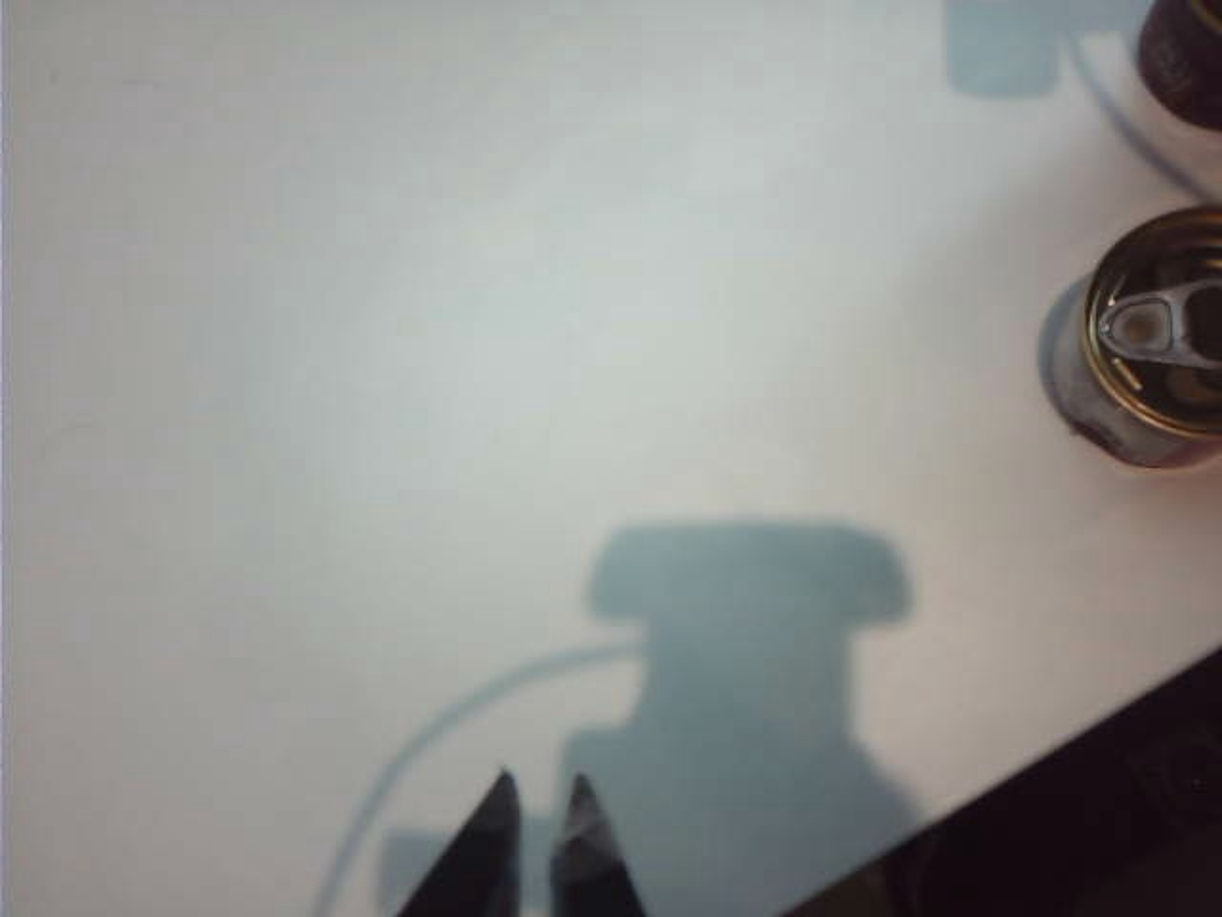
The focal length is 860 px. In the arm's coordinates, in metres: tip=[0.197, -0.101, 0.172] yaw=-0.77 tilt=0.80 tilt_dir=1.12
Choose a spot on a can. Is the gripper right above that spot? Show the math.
Can: at (1135, 342)
Going straight down, the gripper lands at: (757, 733)
Error right in the picture ≈ 0.091 m
Error up in the picture ≈ 0.090 m
Picture right, in the arm's axes = (cos(yaw), sin(yaw)) = (cos(-0.77), sin(-0.77)) = (0.718, -0.696)
Picture up, in the arm's axes = (-sin(yaw), cos(yaw)) = (0.696, 0.718)
Move = error right × picture right + error up × picture up = 0.091 × (0.718, -0.696) + 0.090 × (0.696, 0.718) = (0.128, 0.001) m
Goal = tip + move = (0.197, -0.101) + (0.128, 0.001) = (0.325, -0.100) m
Length of the move = √(0.128² + 0.001²) = 0.128 m
Lined up (within 0.02 m)? 0.128 ≥ 0.02, so no
